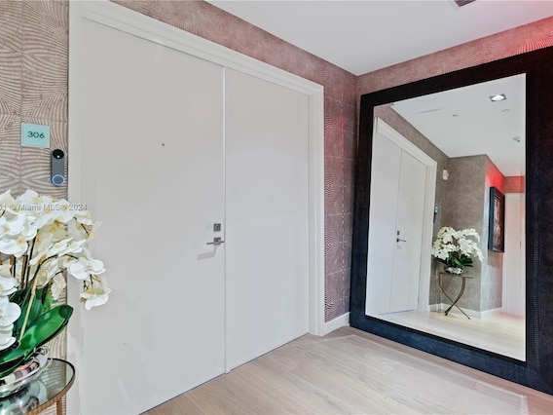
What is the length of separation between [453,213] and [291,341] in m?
1.72

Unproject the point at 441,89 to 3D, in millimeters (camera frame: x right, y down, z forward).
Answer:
(1359, -974, 2617)

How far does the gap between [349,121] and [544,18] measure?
156 centimetres

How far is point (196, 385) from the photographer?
2087mm

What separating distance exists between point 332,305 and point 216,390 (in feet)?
4.36

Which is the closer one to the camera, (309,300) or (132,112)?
(132,112)

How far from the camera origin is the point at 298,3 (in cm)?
204

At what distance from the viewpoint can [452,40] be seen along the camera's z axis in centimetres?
254

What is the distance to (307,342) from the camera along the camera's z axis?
2.73 metres

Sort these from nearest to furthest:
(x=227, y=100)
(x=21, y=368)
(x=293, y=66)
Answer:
(x=21, y=368) < (x=227, y=100) < (x=293, y=66)

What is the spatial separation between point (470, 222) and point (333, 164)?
1220 millimetres

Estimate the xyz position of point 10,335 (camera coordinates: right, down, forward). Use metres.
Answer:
(-0.84, 0.41, 0.99)

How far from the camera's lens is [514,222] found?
2292 millimetres

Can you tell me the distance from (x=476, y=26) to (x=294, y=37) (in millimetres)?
1342

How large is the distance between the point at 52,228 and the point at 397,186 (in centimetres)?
262

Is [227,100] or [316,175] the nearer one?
[227,100]

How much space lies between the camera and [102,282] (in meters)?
1.28

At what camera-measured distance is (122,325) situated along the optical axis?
175 cm

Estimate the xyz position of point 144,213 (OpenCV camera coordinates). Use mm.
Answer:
(-759, 36, 1810)

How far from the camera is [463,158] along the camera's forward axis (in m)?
2.54

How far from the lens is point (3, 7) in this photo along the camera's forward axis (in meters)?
1.34

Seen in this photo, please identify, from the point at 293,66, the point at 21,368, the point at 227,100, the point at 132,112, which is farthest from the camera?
the point at 293,66

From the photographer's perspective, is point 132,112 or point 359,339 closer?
point 132,112
